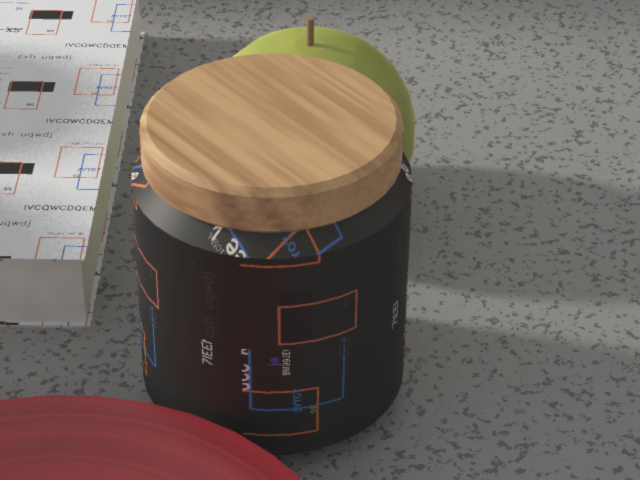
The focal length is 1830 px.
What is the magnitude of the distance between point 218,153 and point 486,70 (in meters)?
0.251

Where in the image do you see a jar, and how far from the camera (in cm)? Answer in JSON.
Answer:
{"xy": [273, 248], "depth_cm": 49.9}

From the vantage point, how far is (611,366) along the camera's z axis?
23.03 inches

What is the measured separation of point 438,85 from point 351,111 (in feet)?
0.675

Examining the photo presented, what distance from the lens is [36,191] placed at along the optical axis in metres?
0.612

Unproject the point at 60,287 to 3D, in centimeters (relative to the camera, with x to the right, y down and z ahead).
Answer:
(-8.4, 1.5, 59.1)

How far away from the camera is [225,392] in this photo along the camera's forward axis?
20.87 inches

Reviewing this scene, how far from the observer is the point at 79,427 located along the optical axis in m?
0.537

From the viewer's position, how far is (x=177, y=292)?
1.699 ft

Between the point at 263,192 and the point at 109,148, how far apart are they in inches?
6.86

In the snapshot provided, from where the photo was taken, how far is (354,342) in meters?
0.527

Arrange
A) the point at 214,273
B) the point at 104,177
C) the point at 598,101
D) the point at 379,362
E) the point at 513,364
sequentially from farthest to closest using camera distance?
the point at 598,101 > the point at 104,177 > the point at 513,364 > the point at 379,362 > the point at 214,273

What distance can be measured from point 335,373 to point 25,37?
0.233 m

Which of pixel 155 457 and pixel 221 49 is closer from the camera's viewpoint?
pixel 155 457

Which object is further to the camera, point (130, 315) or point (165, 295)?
point (130, 315)

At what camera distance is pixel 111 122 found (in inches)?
25.48

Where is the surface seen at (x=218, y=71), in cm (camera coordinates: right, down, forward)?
(-3.0, -5.0, 54.0)

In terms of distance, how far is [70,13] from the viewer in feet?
2.331
